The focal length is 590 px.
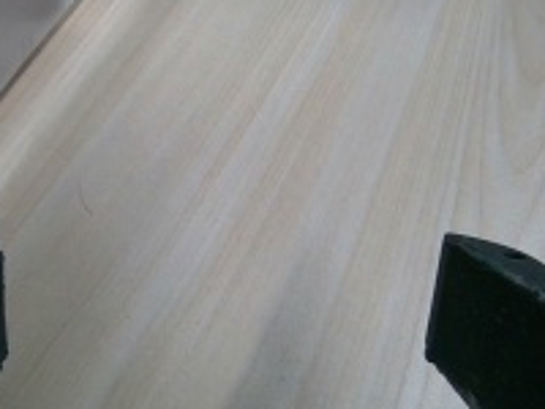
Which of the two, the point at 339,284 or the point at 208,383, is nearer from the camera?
the point at 208,383

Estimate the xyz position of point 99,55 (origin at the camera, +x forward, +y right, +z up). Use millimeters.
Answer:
(192, -58, 49)

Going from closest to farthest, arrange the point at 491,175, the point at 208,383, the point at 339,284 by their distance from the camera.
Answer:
the point at 208,383 → the point at 339,284 → the point at 491,175

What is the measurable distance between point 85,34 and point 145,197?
2.78 inches

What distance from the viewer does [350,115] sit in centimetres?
19.9

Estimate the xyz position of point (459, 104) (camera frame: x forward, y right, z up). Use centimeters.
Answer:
(21.2, 6.0, 3.3)

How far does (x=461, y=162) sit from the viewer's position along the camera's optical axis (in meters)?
0.197

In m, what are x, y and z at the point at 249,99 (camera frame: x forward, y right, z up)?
(0.194, -0.008, 0.034)

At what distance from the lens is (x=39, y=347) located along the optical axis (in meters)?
0.133

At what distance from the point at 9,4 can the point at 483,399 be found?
0.137 meters

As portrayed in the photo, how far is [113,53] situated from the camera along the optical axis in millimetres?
194

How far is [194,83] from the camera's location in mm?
193

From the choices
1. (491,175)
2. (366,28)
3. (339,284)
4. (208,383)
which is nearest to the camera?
(208,383)

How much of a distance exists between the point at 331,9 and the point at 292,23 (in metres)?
0.018

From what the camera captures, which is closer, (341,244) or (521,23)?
(341,244)

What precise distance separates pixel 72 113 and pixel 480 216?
0.126 metres

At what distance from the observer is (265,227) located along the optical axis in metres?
0.167

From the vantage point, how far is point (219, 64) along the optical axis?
0.201 meters

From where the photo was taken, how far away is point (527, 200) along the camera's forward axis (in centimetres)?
19.4

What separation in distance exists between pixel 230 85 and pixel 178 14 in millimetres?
38

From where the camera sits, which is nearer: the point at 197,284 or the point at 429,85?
the point at 197,284

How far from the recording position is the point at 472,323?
85 mm

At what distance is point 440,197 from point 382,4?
0.089 metres
